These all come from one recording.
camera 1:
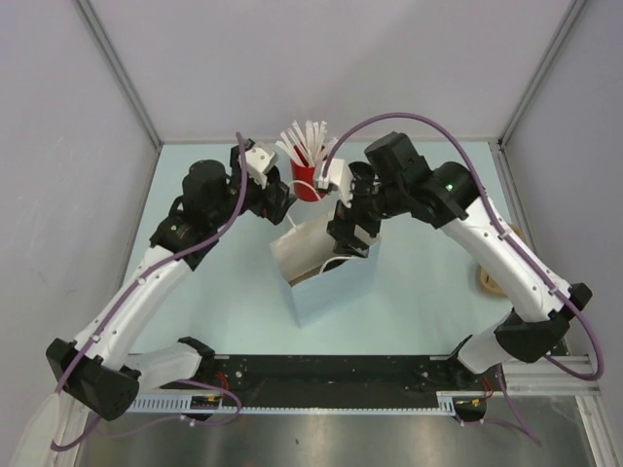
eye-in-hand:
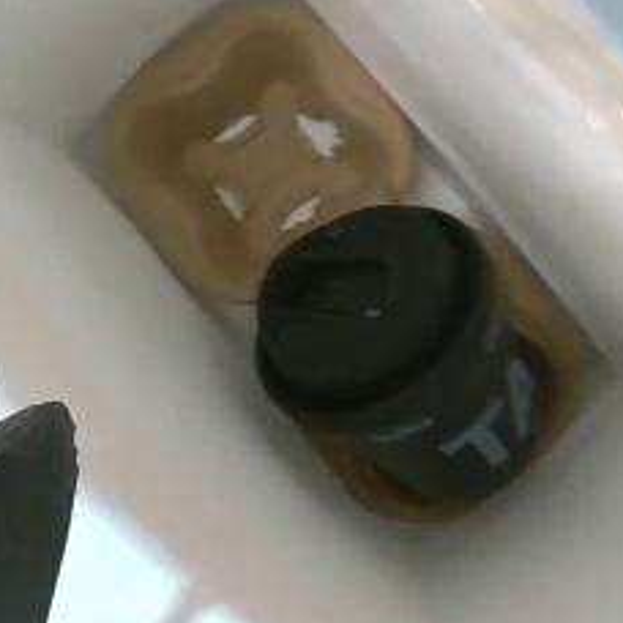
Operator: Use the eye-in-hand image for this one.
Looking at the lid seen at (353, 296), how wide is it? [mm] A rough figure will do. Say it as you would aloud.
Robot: Eighty-two millimetres
